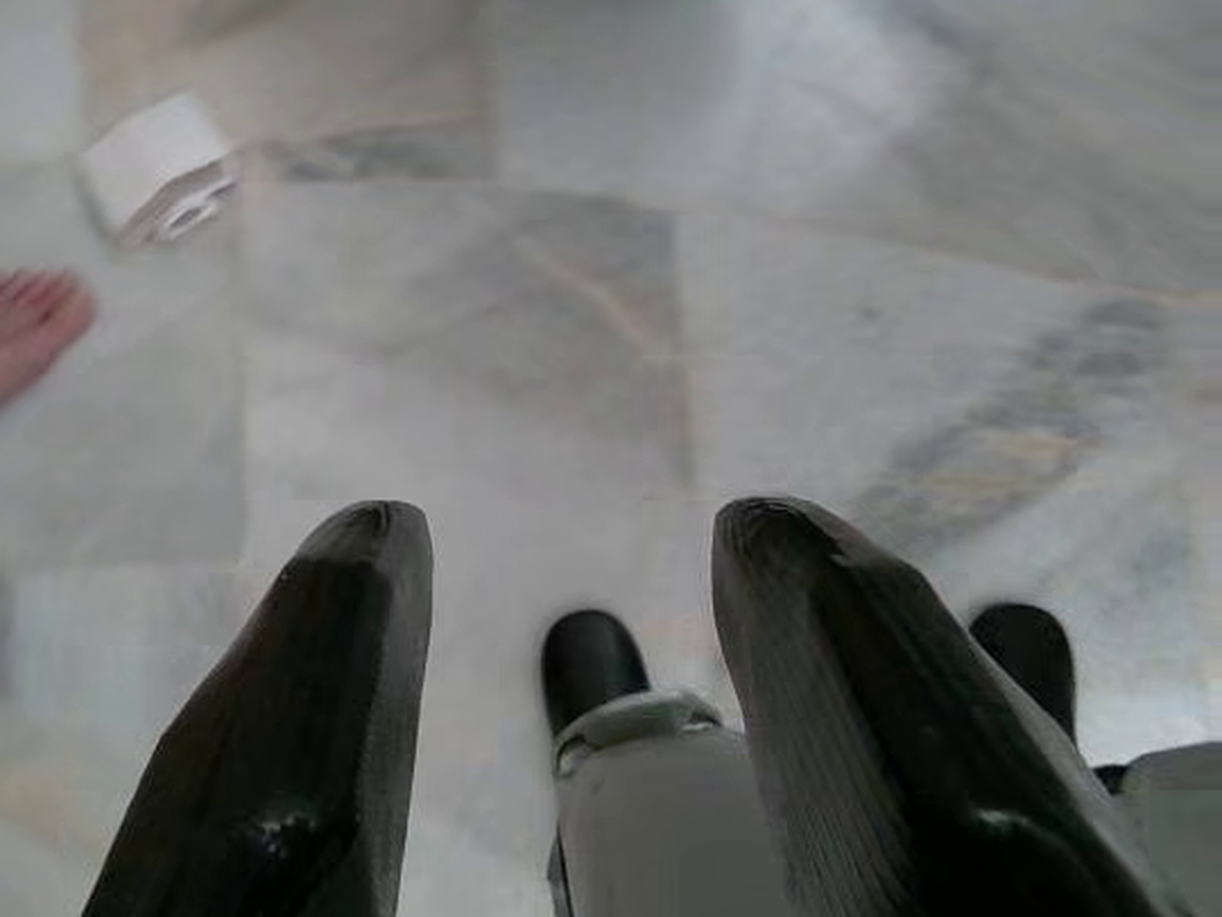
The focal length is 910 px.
The width of the small white scrap is 4.4 inches.
